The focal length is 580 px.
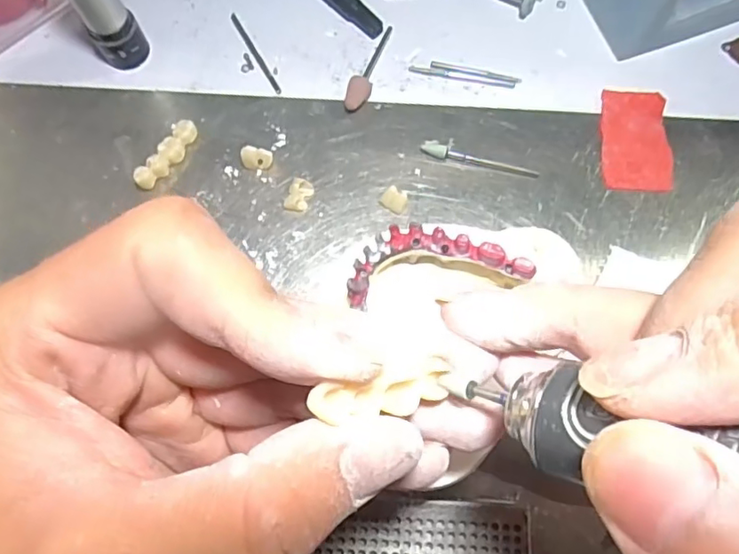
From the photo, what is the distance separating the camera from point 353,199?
226 mm

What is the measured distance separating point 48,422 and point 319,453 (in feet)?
0.173

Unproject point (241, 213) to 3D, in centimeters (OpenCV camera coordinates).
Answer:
(-5.0, -2.5, 22.5)

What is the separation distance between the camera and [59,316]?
10.7cm

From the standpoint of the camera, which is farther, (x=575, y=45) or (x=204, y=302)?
(x=575, y=45)

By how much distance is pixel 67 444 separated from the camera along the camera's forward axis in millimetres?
110

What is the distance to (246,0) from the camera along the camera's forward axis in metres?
0.255

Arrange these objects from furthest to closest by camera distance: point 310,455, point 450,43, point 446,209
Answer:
point 450,43 > point 446,209 > point 310,455

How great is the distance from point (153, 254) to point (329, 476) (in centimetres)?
5.1

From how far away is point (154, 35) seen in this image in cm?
24.9

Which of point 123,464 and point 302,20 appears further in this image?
point 302,20

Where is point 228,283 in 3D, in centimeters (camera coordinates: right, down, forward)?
(-2.6, 0.1, 10.5)

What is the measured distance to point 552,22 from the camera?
9.81 inches

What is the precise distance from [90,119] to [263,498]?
0.199m

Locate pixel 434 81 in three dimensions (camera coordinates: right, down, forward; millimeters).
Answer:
(27, -82, 242)

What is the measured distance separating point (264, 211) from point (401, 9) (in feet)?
0.359

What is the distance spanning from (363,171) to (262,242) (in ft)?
0.160

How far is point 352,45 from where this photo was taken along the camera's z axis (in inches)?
9.73

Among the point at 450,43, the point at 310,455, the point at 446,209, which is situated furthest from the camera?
the point at 450,43

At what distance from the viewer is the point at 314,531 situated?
0.101m

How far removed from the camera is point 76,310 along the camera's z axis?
4.21 inches

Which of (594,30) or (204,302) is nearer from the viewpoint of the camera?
(204,302)
